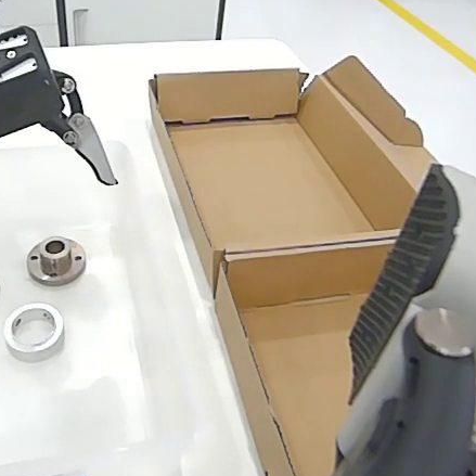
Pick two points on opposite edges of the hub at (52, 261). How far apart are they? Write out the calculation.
True size ≈ 5.6 cm
Opposite edges: (27, 261), (86, 261)
Apparent size = 86 − 27 = 59 px
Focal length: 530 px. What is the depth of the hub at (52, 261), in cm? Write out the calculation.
Depth = focal length × true size ÷ apparent size = 530 × 5.6 ÷ 59 = 50.3 cm
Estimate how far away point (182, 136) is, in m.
0.689
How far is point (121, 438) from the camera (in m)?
0.386
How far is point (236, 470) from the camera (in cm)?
37.2
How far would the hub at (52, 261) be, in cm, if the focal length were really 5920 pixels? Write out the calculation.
Depth = focal length × true size ÷ apparent size = 5920 × 5.6 ÷ 59 = 561.9 cm
